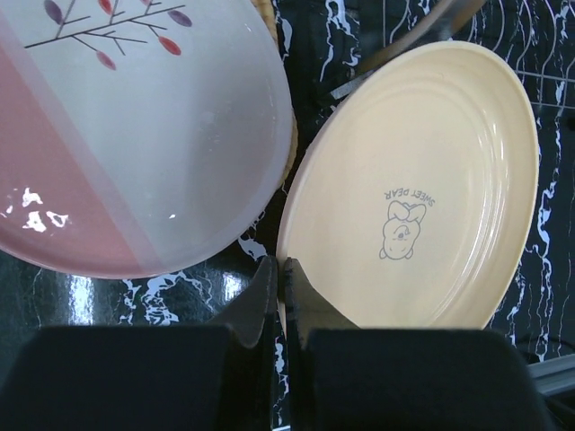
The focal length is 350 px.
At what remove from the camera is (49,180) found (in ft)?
0.62

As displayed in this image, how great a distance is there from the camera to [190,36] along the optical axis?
21.8 cm

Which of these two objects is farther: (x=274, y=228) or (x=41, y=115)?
(x=274, y=228)

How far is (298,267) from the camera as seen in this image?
4.97 inches

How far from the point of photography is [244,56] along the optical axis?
231mm

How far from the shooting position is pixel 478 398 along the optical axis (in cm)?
3.1

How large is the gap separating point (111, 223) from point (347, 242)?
0.14 metres

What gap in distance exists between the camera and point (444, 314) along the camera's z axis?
24.1cm

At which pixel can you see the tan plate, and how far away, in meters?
(421,180), 0.209 meters

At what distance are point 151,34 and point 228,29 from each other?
1.91 inches

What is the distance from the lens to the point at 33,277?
248 mm

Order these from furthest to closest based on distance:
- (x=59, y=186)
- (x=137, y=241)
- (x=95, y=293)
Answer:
(x=95, y=293)
(x=137, y=241)
(x=59, y=186)

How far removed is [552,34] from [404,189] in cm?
39.3

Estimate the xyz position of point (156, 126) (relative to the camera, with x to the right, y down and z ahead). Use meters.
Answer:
(-0.080, -0.056, 0.212)

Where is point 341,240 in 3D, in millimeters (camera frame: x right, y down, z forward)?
(29, 12, 191)

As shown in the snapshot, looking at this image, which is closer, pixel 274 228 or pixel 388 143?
pixel 388 143

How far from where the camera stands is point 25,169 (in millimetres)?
184

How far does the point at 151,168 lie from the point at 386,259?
15.4 centimetres
